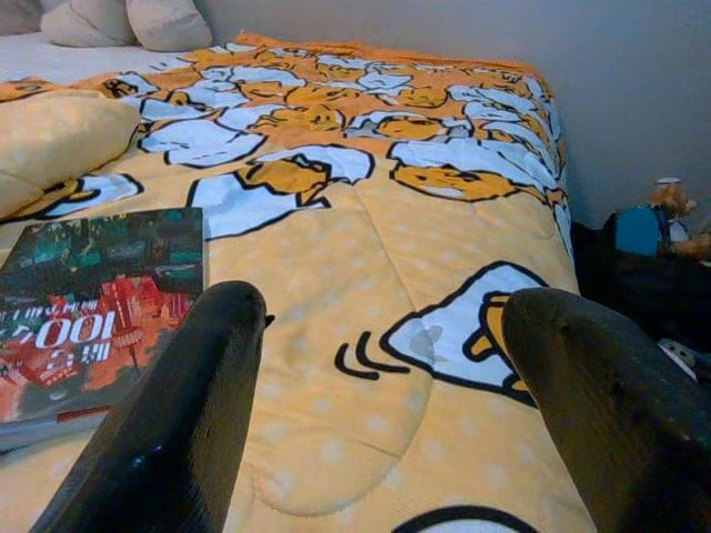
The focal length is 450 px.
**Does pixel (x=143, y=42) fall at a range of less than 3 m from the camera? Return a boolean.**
true

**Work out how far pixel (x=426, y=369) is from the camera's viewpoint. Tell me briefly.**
About 0.264 m from the camera.

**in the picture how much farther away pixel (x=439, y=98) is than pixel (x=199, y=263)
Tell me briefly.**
by 0.470 m

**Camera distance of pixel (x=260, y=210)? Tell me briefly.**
Pixel (x=260, y=210) sits about 0.403 m away.

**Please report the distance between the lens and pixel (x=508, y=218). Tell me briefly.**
About 0.426 m.

